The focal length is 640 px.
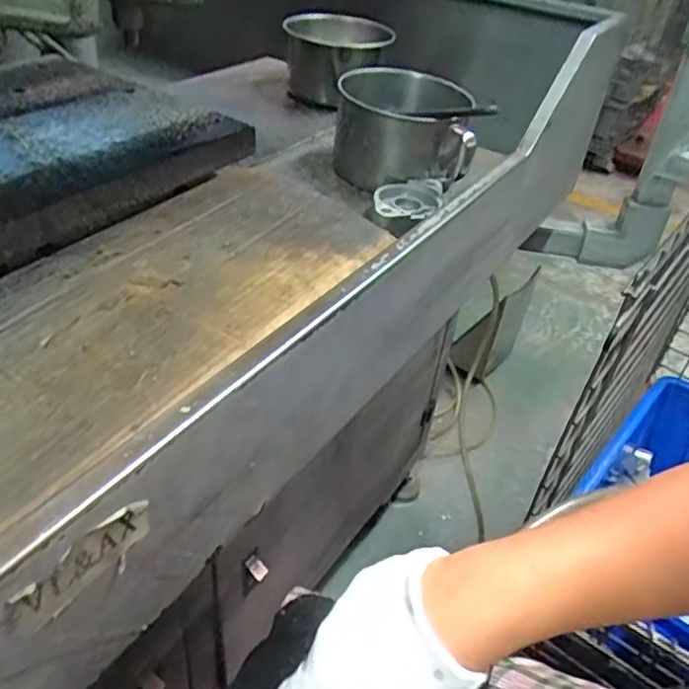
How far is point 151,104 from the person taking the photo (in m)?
0.641

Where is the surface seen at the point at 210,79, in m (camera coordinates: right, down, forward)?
(-0.194, -0.384, 0.931)

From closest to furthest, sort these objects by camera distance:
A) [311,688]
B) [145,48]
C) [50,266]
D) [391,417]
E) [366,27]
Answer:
1. [311,688]
2. [50,266]
3. [366,27]
4. [391,417]
5. [145,48]

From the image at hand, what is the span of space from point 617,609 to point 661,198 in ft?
3.128

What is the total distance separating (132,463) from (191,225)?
0.245m

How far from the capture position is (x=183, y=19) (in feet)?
3.703

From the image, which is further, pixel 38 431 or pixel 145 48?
pixel 145 48

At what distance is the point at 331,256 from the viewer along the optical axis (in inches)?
20.04

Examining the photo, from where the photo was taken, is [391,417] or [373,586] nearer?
[373,586]

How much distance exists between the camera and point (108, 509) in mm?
314

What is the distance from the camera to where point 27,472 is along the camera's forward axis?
332 mm

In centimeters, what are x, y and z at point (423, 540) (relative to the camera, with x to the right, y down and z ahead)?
(16.6, 40.9, 133.9)

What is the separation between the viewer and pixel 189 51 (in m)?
1.182

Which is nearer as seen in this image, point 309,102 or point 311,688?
point 311,688

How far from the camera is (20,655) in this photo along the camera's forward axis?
12.03 inches

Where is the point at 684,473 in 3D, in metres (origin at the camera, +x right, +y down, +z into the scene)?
(0.192, 0.073, 0.362)

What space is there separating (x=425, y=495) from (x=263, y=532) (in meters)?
0.710

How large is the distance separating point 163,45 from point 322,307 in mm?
981

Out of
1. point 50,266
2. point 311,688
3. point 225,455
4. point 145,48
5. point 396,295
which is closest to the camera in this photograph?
point 311,688

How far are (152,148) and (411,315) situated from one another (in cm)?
27.3

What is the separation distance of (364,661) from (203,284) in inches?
10.61

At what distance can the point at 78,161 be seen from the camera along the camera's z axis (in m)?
0.526

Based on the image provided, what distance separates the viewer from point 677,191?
3.561 ft
